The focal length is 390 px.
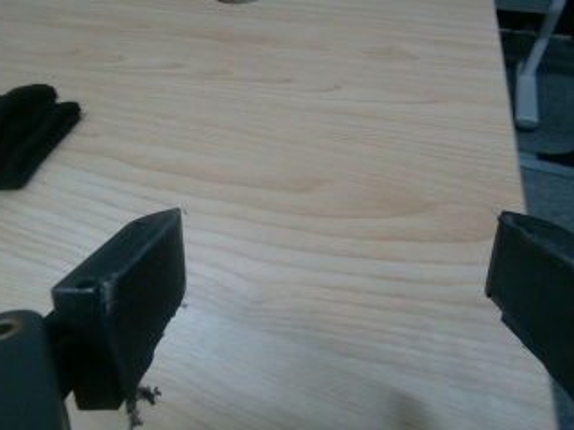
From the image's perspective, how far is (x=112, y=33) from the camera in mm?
339

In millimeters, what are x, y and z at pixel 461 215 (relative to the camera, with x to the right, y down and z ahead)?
(79, 0, 174)

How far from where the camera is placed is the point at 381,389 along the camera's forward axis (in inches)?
4.78

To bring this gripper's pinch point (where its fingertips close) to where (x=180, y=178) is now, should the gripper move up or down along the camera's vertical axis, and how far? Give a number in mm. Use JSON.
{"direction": "up", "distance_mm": 25}

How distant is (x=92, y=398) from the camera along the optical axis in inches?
2.72

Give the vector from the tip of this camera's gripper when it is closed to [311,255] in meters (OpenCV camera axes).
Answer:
(-0.002, 0.010, 0.048)

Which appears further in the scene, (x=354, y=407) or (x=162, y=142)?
(x=162, y=142)

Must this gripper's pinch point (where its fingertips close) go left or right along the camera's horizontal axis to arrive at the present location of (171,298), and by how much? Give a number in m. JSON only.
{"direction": "left", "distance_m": 0.038}

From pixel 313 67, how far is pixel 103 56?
16.3 cm

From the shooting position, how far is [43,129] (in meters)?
0.215

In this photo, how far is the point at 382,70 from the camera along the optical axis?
27.6 centimetres

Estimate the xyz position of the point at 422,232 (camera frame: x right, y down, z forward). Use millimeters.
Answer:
(59, 7, 168)

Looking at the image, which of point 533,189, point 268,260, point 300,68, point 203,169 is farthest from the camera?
point 533,189

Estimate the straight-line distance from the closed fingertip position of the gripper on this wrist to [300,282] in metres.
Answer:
0.044

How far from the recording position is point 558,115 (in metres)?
1.369

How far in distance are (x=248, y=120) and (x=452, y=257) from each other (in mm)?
139

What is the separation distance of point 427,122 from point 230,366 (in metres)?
0.176

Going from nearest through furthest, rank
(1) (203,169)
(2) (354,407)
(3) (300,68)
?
(2) (354,407), (1) (203,169), (3) (300,68)

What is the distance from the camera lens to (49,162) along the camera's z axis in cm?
20.9

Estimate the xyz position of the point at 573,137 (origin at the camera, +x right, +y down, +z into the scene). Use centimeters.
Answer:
(95.9, -26.2, 127.2)

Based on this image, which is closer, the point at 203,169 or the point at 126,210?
the point at 126,210

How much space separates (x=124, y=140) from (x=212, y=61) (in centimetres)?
10.8

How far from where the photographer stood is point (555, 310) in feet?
0.237

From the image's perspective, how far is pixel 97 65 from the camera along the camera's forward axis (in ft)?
0.960

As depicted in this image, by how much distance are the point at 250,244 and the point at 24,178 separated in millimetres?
123

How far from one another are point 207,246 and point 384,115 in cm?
13.7

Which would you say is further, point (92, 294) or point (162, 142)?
point (162, 142)
